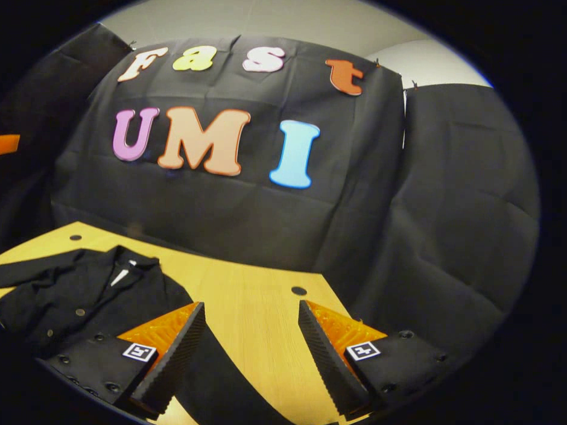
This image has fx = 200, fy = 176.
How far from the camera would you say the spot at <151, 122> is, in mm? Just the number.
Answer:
663
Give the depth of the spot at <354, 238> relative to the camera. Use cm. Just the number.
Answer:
82.3
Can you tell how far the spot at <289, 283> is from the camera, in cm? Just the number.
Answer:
60.1
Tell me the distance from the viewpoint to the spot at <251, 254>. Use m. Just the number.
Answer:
0.793
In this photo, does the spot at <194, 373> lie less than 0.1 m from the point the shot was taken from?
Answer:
No.
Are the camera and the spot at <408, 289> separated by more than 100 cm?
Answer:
No.
